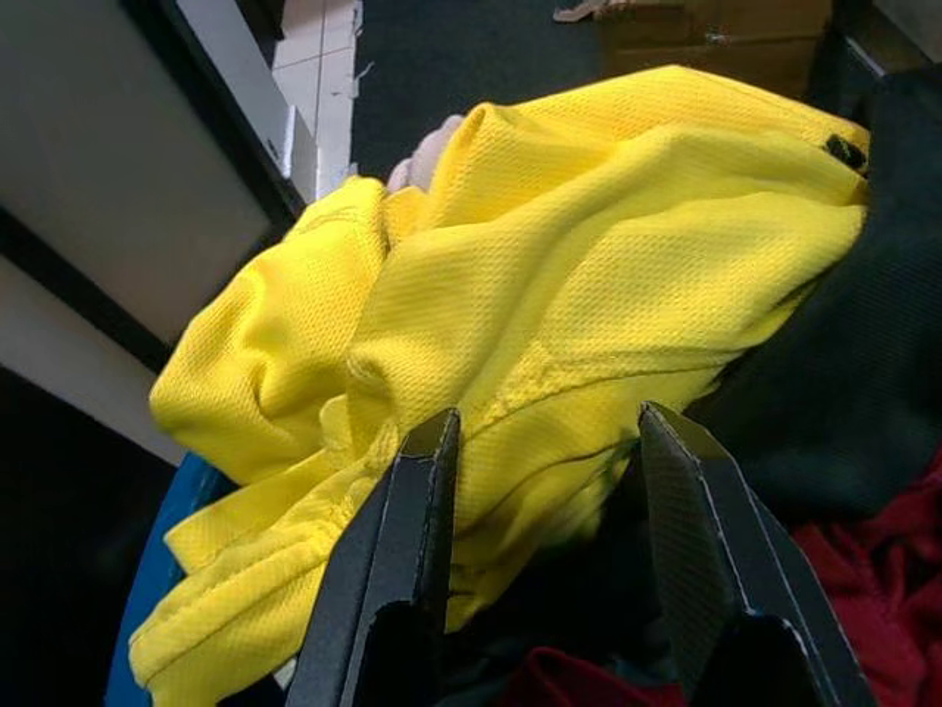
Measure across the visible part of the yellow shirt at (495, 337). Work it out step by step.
True size ≈ 19.5 cm
Edges: (179, 562), (815, 110)
Apparent size = sqrt((815 - 179)^2 + (562 - 110)^2) = 780 px
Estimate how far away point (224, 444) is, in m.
0.159
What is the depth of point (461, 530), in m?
0.122
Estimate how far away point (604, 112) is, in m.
0.147
